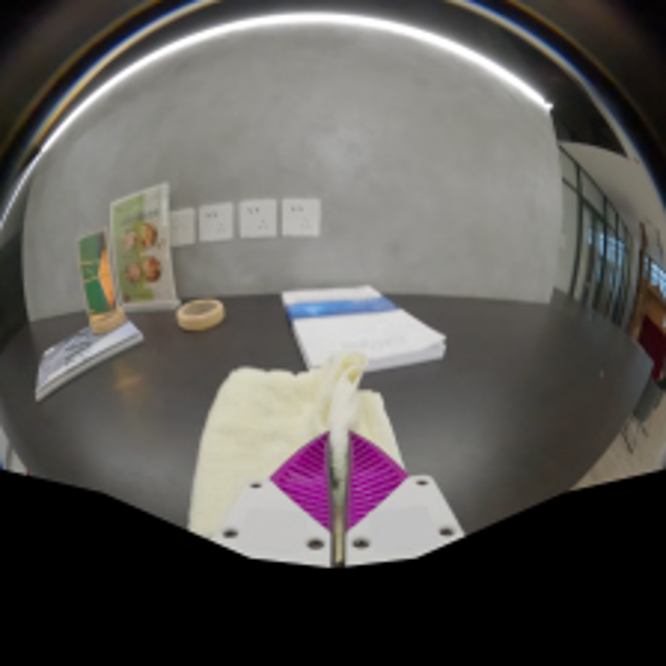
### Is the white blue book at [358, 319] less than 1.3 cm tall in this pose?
No

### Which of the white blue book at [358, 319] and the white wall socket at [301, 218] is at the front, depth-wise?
The white blue book

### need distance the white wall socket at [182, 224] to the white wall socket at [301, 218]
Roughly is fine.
About 30 cm

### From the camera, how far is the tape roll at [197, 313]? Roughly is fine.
About 49 cm

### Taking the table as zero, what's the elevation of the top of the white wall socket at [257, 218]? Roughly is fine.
About 22 cm

